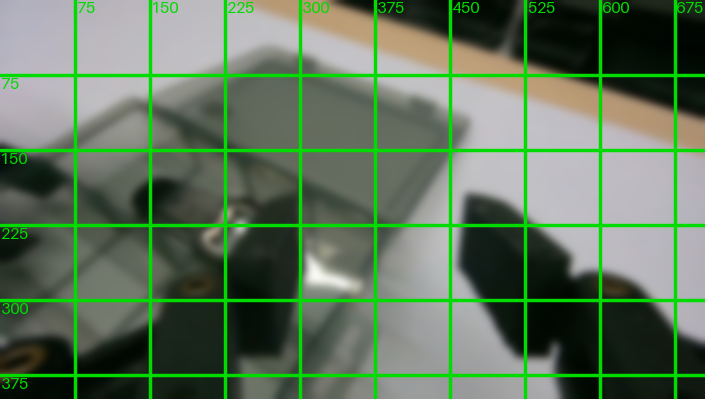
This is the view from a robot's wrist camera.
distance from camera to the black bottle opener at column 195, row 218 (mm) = 216
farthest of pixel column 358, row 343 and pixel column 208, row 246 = pixel column 208, row 246
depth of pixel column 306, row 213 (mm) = 215
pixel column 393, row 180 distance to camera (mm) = 251
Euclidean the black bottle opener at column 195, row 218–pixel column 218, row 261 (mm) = 32
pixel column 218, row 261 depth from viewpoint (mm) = 204
